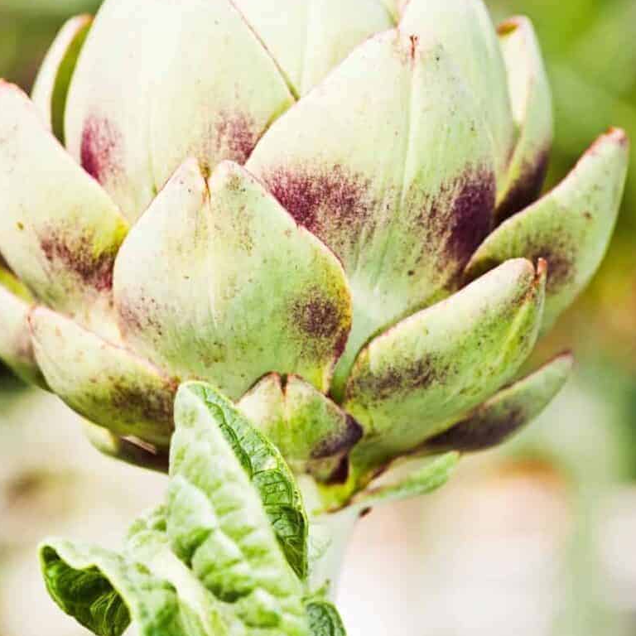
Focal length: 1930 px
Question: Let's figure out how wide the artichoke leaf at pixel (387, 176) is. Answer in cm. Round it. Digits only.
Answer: 4

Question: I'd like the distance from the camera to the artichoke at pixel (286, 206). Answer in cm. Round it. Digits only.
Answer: 29

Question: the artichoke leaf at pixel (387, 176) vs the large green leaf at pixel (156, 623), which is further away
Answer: artichoke leaf

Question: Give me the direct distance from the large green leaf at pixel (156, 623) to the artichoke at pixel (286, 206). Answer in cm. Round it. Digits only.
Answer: 8

